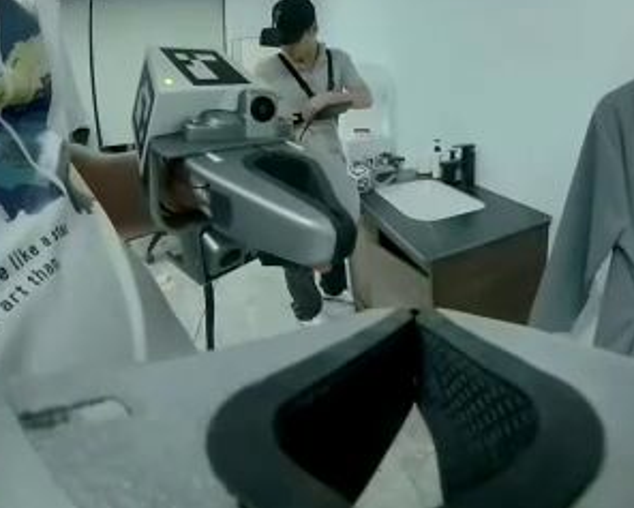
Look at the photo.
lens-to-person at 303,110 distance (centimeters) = 115.0
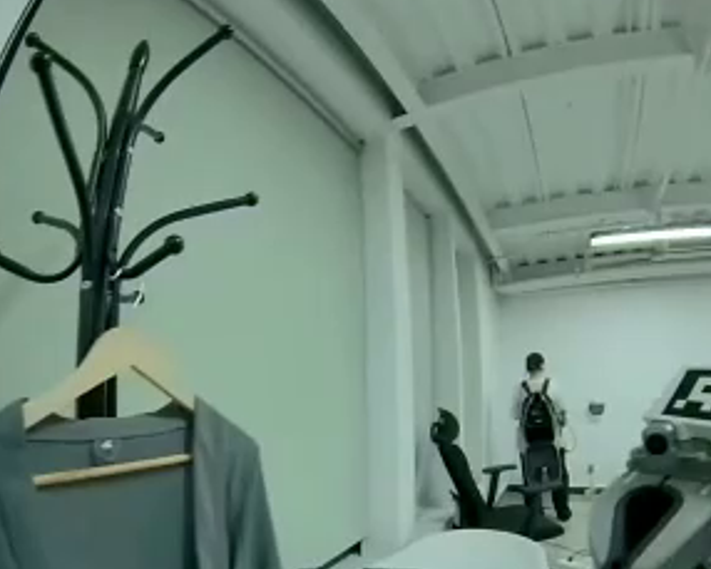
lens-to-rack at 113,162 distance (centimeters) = 44.2
